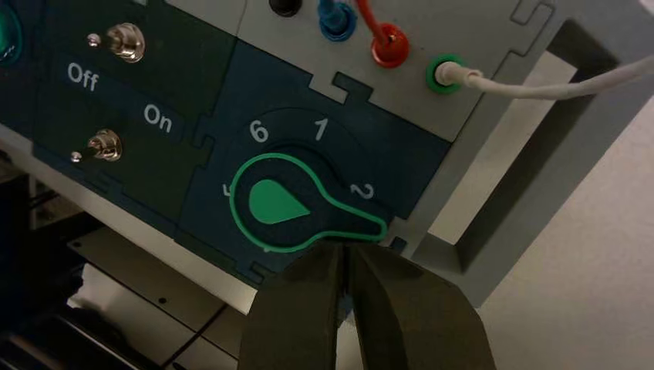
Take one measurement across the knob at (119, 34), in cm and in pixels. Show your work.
Real size: about 1.5 cm
Endpoints: (112, 51), (124, 23)
Size in pixels = sqrt((124 - 112)^2 + (51 - 23)^2) = 30 px
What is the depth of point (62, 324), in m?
0.335
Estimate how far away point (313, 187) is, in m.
0.130
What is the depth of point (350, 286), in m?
0.125
